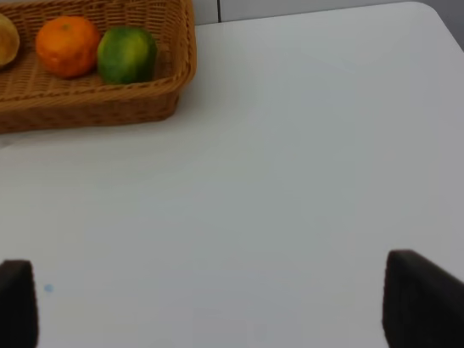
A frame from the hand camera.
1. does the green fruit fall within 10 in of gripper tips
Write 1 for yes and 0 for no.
0
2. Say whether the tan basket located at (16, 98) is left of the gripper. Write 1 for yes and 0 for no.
1
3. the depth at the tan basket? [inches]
19.9
